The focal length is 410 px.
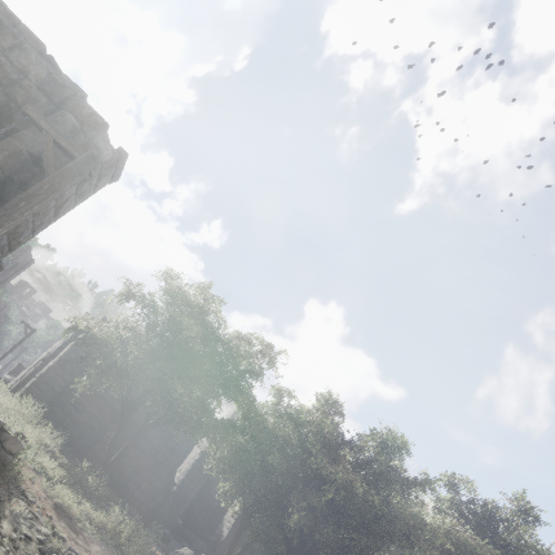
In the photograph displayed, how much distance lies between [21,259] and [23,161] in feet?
195

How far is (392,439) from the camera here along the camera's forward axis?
599 inches

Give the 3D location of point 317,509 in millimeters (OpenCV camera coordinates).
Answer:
(1399, 7671, 14454)

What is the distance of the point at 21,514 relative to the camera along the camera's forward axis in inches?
324

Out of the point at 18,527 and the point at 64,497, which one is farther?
the point at 64,497

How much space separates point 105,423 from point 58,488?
1502 cm

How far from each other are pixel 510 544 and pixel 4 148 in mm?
28317

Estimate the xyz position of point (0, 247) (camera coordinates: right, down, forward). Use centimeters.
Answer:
(-622, -72, 974)

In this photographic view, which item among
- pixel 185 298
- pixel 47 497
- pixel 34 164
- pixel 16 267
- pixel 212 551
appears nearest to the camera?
pixel 34 164

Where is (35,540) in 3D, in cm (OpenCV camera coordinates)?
(-423, 458, 798)

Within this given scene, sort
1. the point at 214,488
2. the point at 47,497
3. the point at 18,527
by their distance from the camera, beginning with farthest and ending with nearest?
1. the point at 214,488
2. the point at 47,497
3. the point at 18,527

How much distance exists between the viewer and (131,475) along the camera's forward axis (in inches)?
971

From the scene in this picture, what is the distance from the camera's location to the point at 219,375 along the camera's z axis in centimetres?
1820

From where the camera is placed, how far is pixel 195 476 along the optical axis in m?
26.3

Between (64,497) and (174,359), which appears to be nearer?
(64,497)

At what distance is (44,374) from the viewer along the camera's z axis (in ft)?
74.4

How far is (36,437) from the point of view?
47.4ft

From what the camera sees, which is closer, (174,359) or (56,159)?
(56,159)

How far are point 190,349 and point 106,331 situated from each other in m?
3.38

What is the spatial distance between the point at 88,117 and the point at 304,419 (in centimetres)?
1213

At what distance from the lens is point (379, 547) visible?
45.4 feet

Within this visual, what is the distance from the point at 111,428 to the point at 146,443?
2.32 m

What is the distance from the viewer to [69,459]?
18.6 metres
